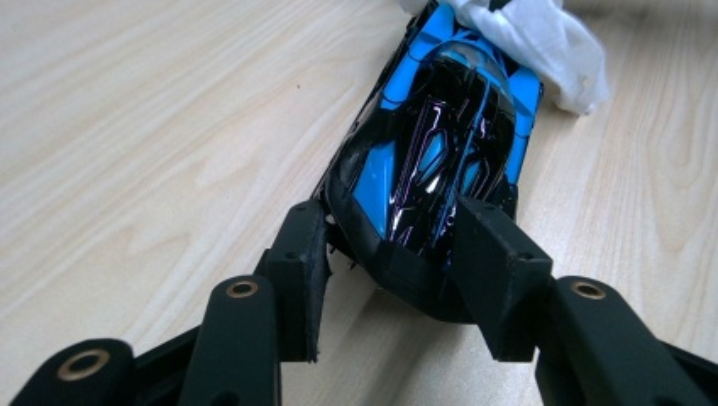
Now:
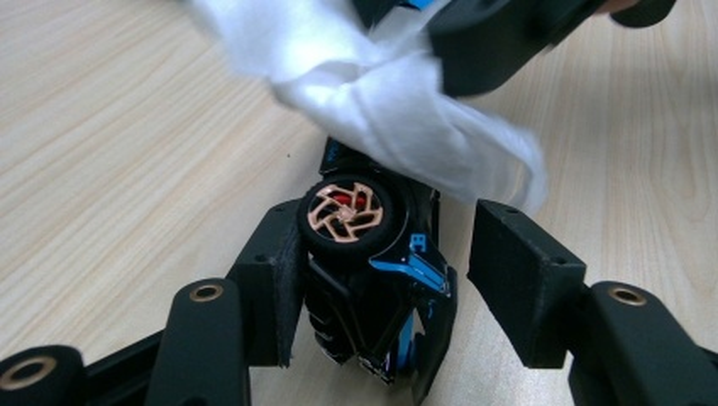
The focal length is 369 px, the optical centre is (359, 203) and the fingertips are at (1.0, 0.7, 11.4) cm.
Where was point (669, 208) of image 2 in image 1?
[658, 173]
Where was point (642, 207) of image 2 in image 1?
[631, 169]
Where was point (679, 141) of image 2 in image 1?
[686, 114]
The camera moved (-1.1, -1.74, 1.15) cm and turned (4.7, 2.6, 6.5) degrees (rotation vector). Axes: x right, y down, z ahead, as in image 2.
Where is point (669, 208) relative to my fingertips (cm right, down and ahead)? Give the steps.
In image 1: (658, 173)
Lens distortion: small
Without the rotation = (658, 173) rotated by (-4.7, -2.6, -6.5) degrees = (626, 172)
Disparity in x = 626 - 669 = -43 px
Pixels from centre = 626 - 359 = 267 px
Depth = (focal length * move right - pixels from centre * move ahead) / disparity = (369 * (-1.1) - 267 * 1.15) / (-43) = (-405.9 - 307.05) / (-43) = -712.95 / (-43) = 16.6 cm
Right of the camera ≈ 14.1 cm
Down from the camera ≈ 0.3 cm
From the fingertips = (right, down, depth) - fingertips = (14.1, 0.3, 16.6) - (1.0, 0.7, 11.4) = (13.1, -0.4, 5.2) cm
Between the fingers? no
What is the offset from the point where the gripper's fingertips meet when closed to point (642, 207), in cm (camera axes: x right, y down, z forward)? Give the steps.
In image 1: (631, 169)
Lens distortion: small
Without the rotation = (631, 169) rotated by (-4.7, -2.6, -6.5) degrees = (601, 171)
Disparity in x = 601 - 642 = -41 px
Pixels from centre = 601 - 359 = 242 px
Depth = (focal length * move right - pixels from centre * move ahead) / disparity = (369 * (-1.1) - 242 * 1.15) / (-41) = (-405.9 - 278.3) / (-41) = -684.2 / (-41) = 16.7 cm
Right of the camera ≈ 13.0 cm
Down from the camera ≈ 0.2 cm
From the fingertips = (right, down, depth) - fingertips = (13.0, 0.2, 16.7) - (1.0, 0.7, 11.4) = (12.0, -0.5, 5.3) cm
Between the fingers? no
